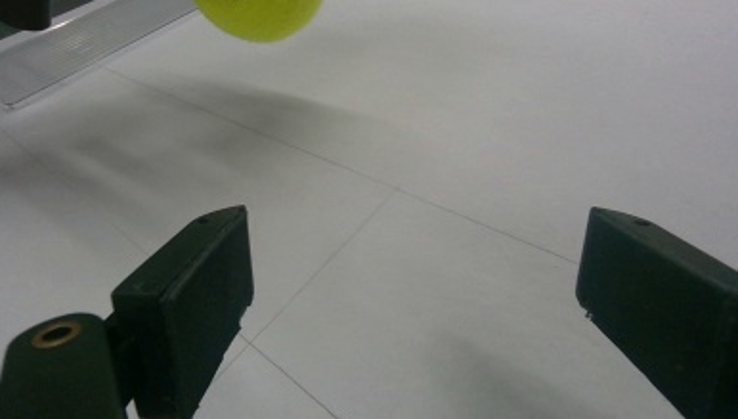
**Question:** Verify: pixel (503, 41) has smaller depth from the camera than the ball at (257, 6).
**Answer:** no

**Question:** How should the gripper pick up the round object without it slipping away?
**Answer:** Center it, then close gently on both sides

**Question:** Looking at this photo, what's the depth of pixel (142, 6)? Report lengths in cm. No need to be exact. Say it as you would aloud.
**Answer:** forty-five centimetres

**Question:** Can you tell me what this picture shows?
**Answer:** Two dark gripper fingers are open over a pale surface marked with thin lines, with part of a fuzzy yellow-green ball at the top and a clear plastic-looking object in the upper left corner.

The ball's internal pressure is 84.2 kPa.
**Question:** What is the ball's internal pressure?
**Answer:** 84.2 kPa

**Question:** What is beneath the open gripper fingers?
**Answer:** A pale surface with thin lines

